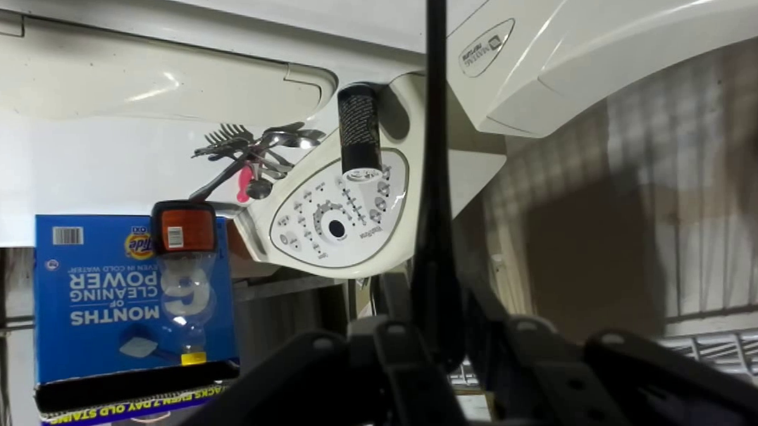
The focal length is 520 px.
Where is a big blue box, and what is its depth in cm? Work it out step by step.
Position in the image: (103, 386)
Opposite edges: (134, 216), (137, 415)
Apparent span = sqrt((137 - 134)^2 + (415 - 216)^2) = 199 px
Real span: about 29.2 cm
Distance from the camera = focal length * real span / apparent span = 520 * 29.2 / 199 = 76.3 cm
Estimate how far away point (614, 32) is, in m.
0.351
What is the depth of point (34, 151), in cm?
55.4
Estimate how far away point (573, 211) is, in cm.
75.3
